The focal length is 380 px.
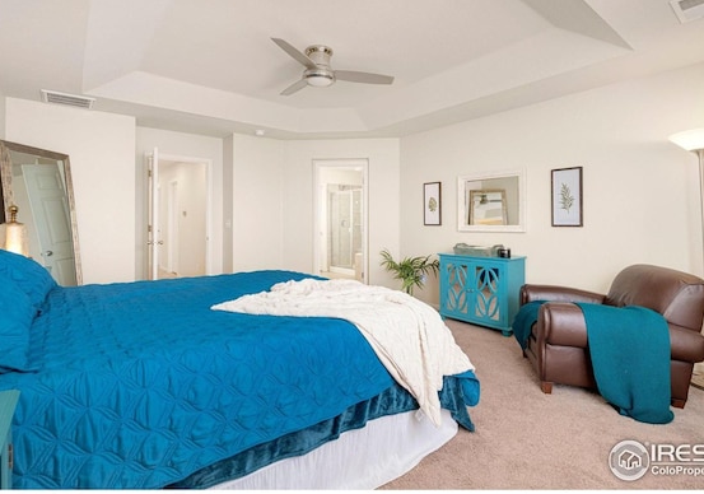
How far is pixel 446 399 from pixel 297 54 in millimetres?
2499

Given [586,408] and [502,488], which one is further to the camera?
[586,408]

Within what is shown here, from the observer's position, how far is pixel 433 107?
415cm

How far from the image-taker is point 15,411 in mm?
1053

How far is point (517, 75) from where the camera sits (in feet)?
11.0

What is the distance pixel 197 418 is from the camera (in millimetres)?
1296

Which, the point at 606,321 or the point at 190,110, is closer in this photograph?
the point at 606,321

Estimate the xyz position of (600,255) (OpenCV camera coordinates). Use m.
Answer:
(2.32, 0.07, 3.55)

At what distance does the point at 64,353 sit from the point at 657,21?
3.60 m

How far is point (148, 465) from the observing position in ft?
3.95

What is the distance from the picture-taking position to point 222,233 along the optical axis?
18.4 feet

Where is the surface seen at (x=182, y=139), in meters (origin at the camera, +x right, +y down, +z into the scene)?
(-2.32, -1.49, 5.26)

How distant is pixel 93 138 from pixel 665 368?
533cm

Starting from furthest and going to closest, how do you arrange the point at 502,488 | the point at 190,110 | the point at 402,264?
the point at 402,264
the point at 190,110
the point at 502,488

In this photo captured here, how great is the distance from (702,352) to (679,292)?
0.36m

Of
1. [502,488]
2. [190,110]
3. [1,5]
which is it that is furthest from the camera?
[190,110]

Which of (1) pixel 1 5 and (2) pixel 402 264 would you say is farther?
(2) pixel 402 264

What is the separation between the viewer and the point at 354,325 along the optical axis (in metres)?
1.76

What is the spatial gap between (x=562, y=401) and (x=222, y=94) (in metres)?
4.42

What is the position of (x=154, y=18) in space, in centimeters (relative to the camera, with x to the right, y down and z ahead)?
(-135, -157, 259)

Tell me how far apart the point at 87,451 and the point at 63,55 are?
2.98 m

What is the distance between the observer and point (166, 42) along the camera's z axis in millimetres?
3238

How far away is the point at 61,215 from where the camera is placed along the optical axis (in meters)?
3.98
